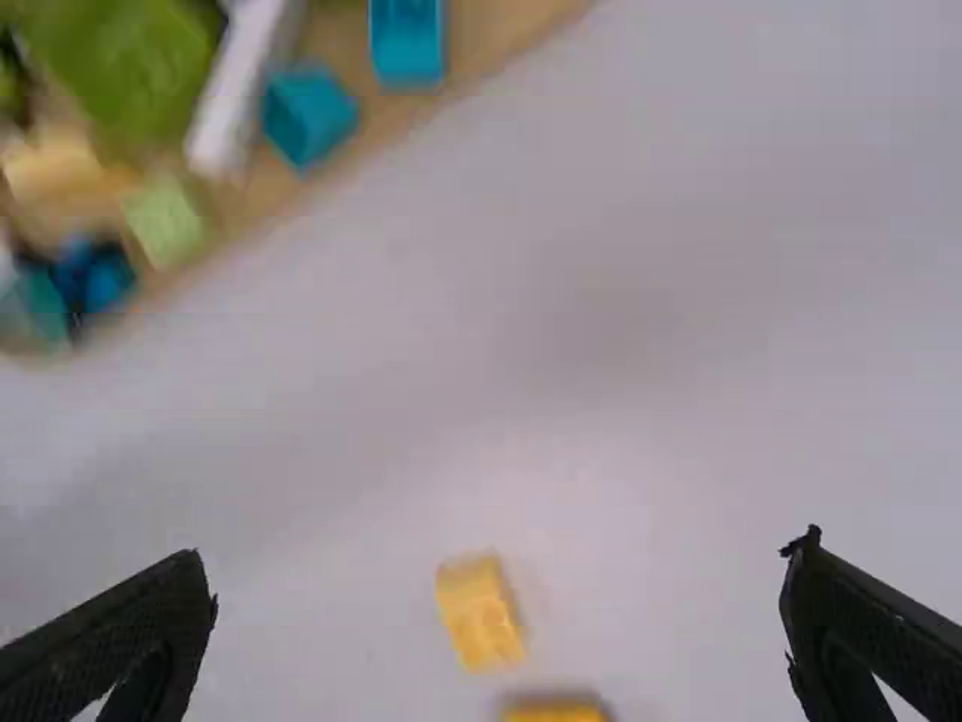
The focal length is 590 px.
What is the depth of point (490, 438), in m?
0.299
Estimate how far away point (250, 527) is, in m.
0.319
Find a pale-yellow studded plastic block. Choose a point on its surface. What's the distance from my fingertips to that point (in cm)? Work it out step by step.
Where the fingertips would meet: pixel (496, 579), depth ≈ 9.5 cm
Pale-yellow studded plastic block: pixel (475, 605), depth ≈ 29.2 cm
Forward = object depth - fingertip depth = 29.2 - 9.5 = 19.7 cm
Right of the fingertips ≈ -1.0 cm
Down from the fingertips ≈ 8.5 cm
Straight-line distance = sqrt(forward^2 + right^2 + down^2) = sqrt(19.7^2 + (-1.0)^2 + 8.5^2) = 21.5 cm
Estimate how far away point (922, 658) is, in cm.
6.5
